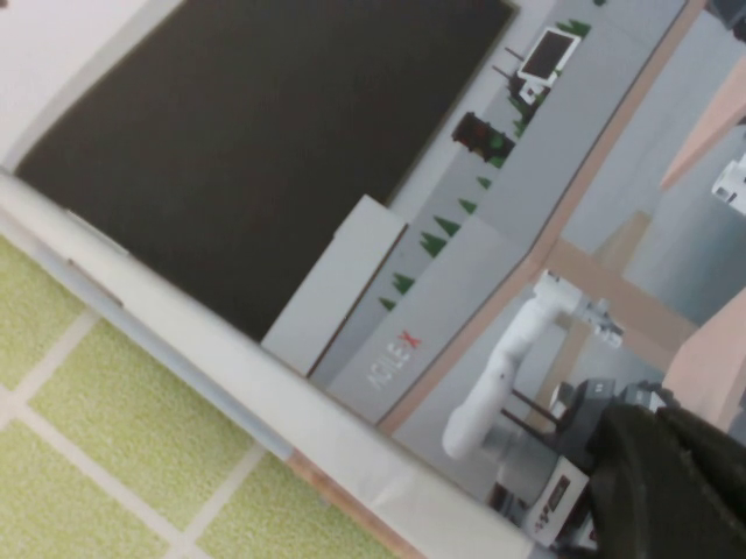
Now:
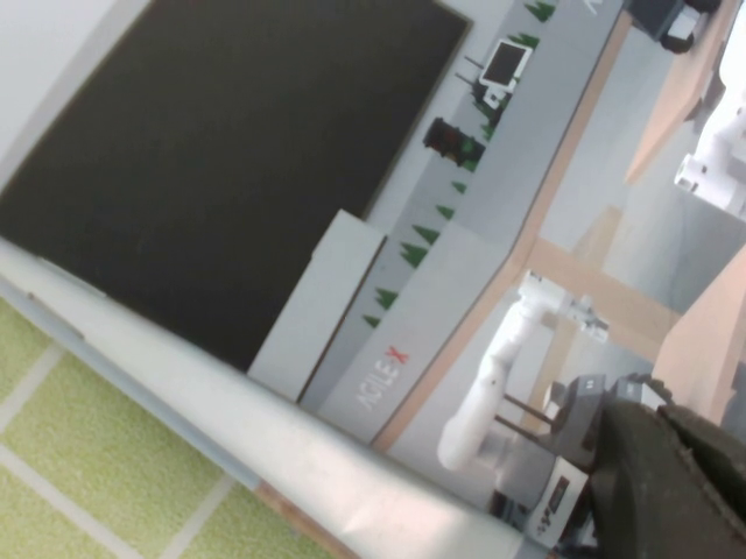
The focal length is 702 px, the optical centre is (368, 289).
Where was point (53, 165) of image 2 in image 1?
[51, 156]
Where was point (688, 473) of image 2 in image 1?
on the gripper
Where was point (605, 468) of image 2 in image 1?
on the gripper
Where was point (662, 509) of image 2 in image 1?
on the gripper
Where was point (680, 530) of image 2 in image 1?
on the gripper
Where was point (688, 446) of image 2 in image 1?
on the gripper
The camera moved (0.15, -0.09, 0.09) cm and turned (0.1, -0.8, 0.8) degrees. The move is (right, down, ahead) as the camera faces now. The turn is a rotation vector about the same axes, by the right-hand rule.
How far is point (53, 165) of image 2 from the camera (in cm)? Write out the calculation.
Same point in image 1: (51, 156)
Lens distortion: small
Without the rotation = (51, 156) rotated by (-0.1, 0.8, -0.8) degrees = (61, 162)
Disparity in x = 61 - 53 = 8 px, too small to triangulate
Depth by eye ≈ 15.1 cm
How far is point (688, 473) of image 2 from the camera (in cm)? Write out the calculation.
Same point in image 1: it moves with the camera, so can't triangulate
Depth by eye ≈ 8.9 cm
